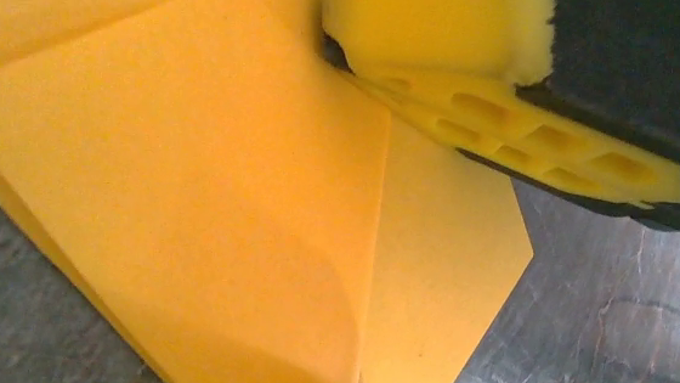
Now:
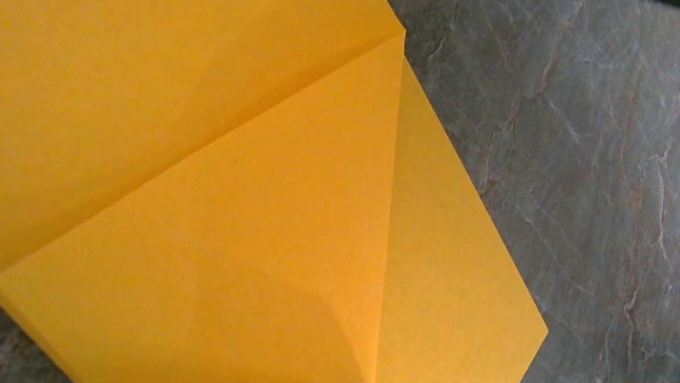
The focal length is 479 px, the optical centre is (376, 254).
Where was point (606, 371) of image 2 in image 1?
[574, 368]
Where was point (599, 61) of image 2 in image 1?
hidden
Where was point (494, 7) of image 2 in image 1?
out of view
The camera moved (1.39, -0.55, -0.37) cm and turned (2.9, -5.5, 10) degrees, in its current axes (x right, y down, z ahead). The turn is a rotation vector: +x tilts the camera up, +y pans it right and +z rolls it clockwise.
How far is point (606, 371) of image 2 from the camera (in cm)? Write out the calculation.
Same point in image 1: (574, 368)
Lens distortion: small
With the camera's turn undone = (574, 368) rotated by (-2.9, 5.5, -10) degrees = (653, 357)
Parallax in x = 653 − 606 = 47 px
Pixels from centre = 653 − 376 = 277 px
Depth = (focal length × move right − pixels from centre × move ahead) ÷ parallax = (479 × 1.39 − 277 × (-0.37)) ÷ 47 = (665.81 − (-102.49)) ÷ 47 = 768.3 ÷ 47 = 16.3 cm
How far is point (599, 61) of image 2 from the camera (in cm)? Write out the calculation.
Same point in image 1: hidden, so can't triangulate
Estimated depth ≈ 18.3 cm
